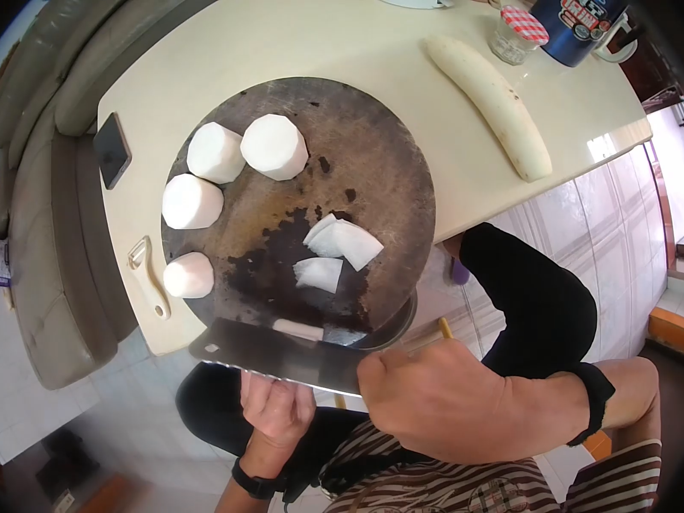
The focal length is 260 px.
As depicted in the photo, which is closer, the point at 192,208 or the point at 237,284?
the point at 192,208

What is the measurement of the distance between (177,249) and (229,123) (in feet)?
0.527

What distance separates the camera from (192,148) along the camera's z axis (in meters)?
0.221

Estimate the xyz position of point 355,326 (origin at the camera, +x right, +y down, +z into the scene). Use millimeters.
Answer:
(14, 69, 253)

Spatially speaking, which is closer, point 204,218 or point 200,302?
point 204,218

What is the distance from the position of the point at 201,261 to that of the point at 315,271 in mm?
125

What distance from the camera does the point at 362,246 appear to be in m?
0.239

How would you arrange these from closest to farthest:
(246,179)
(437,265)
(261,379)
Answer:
1. (261,379)
2. (246,179)
3. (437,265)

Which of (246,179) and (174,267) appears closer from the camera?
(174,267)

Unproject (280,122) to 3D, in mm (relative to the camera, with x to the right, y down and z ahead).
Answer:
(-54, -121, 208)

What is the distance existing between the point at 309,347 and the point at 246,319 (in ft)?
0.278

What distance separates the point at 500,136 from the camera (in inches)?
9.43

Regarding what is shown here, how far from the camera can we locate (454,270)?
0.735m

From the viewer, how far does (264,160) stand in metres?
0.212

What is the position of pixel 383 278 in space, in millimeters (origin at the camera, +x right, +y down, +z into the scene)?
(39, 21, 248)

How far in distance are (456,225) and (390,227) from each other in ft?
0.296

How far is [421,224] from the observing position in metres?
0.240

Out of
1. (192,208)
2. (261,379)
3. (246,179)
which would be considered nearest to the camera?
(261,379)

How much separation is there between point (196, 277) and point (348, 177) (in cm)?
18.4

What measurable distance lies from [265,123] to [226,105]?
9.7 cm

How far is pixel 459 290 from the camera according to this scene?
2.433ft

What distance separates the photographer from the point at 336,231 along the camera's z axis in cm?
23.8

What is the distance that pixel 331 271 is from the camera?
247mm
